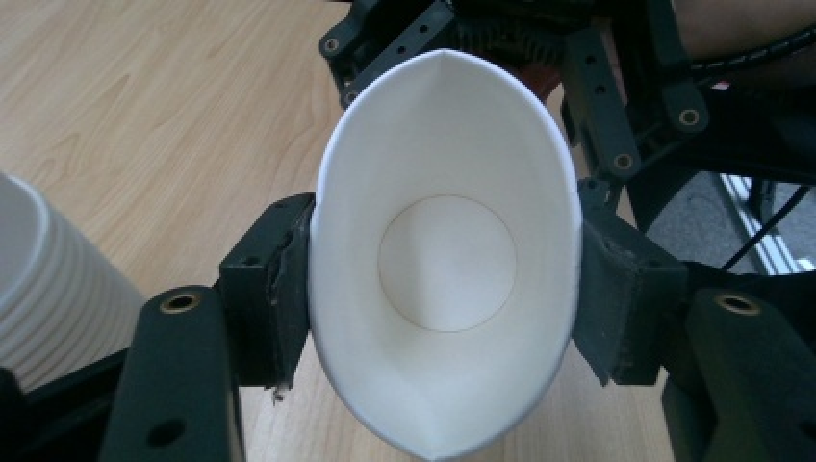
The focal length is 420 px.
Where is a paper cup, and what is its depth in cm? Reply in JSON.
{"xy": [445, 245], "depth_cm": 11.8}
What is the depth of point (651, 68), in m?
0.135
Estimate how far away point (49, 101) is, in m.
0.309
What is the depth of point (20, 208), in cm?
12.1
